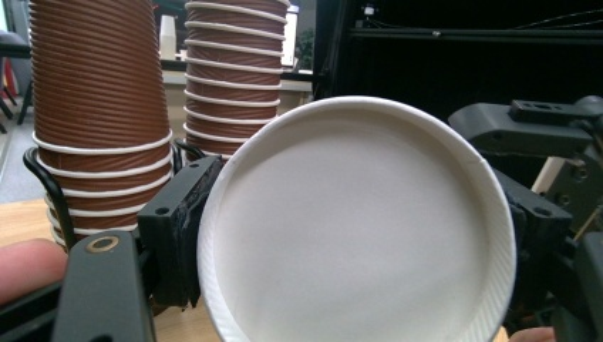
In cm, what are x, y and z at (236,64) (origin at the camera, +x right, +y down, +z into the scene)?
(-5.2, -8.5, 24.8)

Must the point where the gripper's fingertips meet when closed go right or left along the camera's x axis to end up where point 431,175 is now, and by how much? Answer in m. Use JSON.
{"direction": "right", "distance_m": 0.025}

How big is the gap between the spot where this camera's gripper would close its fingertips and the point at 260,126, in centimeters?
17.6

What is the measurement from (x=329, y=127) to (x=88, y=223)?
0.664 ft

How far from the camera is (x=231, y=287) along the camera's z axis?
80 mm

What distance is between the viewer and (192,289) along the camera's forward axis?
8.0 centimetres

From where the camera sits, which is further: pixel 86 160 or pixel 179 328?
pixel 179 328

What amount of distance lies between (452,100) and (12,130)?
3.313 metres

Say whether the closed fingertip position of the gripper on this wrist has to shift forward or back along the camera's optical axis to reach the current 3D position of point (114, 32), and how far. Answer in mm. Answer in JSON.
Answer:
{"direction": "forward", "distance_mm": 71}

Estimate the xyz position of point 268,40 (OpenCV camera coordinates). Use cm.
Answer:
(-2.8, -10.8, 25.4)

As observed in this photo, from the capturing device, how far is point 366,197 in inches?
3.28

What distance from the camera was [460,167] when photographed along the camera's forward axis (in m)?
0.081

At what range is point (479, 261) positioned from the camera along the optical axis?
0.078 m

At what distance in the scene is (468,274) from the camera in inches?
3.07

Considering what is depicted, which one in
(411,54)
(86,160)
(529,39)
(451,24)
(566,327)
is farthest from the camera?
(411,54)

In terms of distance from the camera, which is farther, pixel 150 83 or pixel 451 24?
pixel 451 24

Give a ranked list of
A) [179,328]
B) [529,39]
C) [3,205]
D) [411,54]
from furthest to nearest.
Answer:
[411,54], [529,39], [3,205], [179,328]

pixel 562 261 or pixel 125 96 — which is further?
pixel 125 96

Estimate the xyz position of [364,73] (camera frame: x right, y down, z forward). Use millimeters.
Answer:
(317, -489, 1545)

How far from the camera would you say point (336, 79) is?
161.6cm

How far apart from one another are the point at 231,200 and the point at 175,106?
5.419ft

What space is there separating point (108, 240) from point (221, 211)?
0.027 metres

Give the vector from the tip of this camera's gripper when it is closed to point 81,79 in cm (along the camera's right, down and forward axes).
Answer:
(-14.0, -6.2, 6.9)

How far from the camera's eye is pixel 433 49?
1.212 metres

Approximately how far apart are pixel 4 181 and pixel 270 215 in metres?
2.362

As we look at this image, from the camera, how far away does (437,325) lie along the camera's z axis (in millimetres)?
76

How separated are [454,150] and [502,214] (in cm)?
1.9
